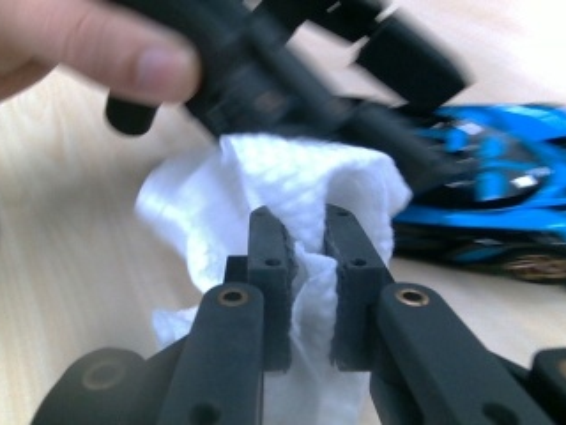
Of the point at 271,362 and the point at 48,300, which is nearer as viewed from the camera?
the point at 271,362

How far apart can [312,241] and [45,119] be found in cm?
26.0

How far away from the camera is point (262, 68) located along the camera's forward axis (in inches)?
4.17

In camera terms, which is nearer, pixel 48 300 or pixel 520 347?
pixel 520 347

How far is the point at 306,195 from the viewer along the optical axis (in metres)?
0.08

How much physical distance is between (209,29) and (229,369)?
0.08 metres

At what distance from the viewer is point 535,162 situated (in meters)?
0.14

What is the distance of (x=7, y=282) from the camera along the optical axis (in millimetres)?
182

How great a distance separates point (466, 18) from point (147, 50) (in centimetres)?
21.5

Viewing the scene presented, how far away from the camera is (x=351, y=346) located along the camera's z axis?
73mm

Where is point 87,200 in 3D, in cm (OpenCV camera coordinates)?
(-10.7, -0.6, 20.5)

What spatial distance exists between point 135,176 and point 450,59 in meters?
0.16

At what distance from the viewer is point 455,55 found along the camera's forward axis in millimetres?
216

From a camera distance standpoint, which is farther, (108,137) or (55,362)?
(108,137)

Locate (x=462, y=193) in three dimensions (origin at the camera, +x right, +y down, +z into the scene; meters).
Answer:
(0.061, -0.006, 0.134)

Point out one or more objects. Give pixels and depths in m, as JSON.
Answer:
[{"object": "toy car", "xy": [510, 200], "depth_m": 0.132}, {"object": "white wipe", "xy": [280, 190], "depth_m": 0.084}]

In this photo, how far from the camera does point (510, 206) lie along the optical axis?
131 mm

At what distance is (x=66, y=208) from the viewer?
204mm
